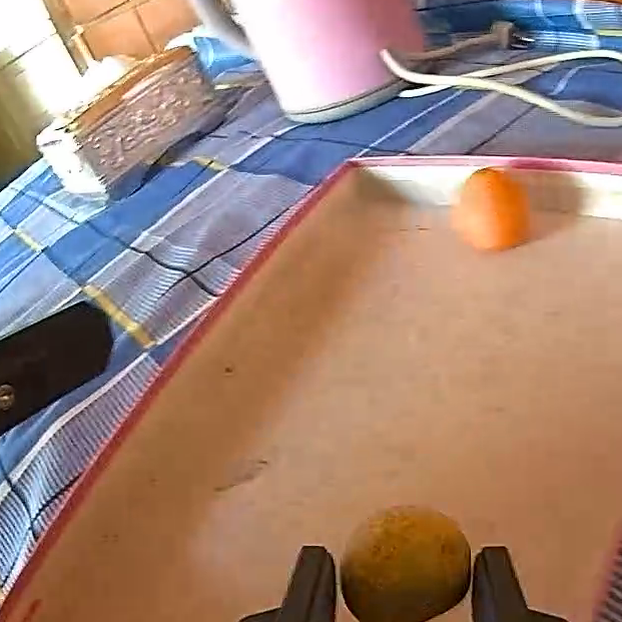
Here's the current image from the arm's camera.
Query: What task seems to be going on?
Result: The gripper seems to be picking up or placing a round fruit at the shallow box.
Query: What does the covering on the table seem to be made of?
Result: It seems to be made of woven fabric.
Query: Along the viewing direction, how far away is the orange at [492, 209] in m?
Result: The camera is 0.275m from the orange at [492, 209].
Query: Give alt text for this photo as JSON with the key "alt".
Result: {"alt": "A gripper at a round yellow-brown fruit above a shallow box, with an orange fruit in the far corner and a pink appliance on a blue plaid tablecloth behind."}
Query: Determine the physical width of the orange at [492, 209]. I need it in m.
Result: About 0.037m across.
